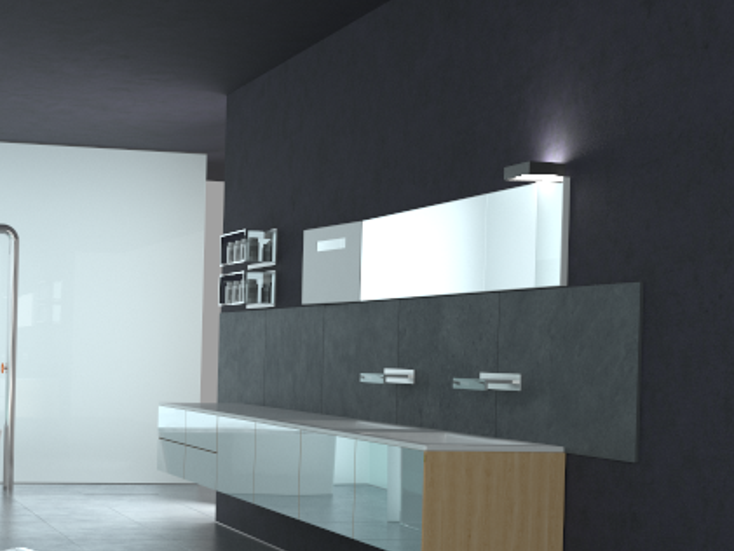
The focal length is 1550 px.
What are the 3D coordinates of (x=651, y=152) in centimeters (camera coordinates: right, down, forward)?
(124, -53, 706)

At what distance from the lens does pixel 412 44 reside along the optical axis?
9.74 m

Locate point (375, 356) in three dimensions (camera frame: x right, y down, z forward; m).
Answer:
(0.05, 0.52, 10.03)

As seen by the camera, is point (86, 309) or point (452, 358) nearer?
point (452, 358)

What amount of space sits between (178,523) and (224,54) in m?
4.12

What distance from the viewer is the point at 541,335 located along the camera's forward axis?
25.9 feet

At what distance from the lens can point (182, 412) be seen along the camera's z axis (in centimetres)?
1181

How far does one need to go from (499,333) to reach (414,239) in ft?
4.29

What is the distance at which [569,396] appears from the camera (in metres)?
7.59

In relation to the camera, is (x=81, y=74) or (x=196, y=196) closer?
(x=81, y=74)

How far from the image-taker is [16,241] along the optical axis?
52.8 feet

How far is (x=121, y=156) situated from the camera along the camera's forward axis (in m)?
17.3

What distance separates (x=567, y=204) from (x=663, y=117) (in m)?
0.88

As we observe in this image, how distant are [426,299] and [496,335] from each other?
0.99 m

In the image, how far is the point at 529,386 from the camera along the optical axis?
26.2 ft

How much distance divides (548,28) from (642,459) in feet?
7.66

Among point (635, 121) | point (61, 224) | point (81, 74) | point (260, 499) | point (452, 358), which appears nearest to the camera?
point (635, 121)

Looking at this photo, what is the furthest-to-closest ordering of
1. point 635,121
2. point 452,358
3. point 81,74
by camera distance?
point 81,74, point 452,358, point 635,121

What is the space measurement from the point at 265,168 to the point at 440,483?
5.64m

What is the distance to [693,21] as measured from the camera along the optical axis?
6.80 meters

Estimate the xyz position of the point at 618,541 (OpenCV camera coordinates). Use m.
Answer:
(1.13, 1.21, 7.13)

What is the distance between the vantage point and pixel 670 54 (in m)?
6.95
